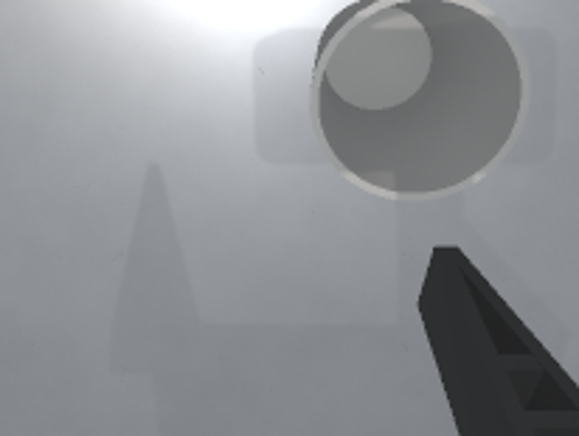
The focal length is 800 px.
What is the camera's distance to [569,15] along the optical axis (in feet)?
1.194

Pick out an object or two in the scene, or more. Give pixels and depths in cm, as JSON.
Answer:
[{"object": "cup", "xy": [417, 94], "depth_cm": 36.5}]

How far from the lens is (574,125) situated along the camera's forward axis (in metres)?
0.383

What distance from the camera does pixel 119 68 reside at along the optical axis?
1.168 feet

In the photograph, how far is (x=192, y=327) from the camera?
0.407 m

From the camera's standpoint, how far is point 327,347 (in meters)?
0.416

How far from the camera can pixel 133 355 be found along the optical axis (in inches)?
16.18

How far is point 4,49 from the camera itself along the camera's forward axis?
348mm
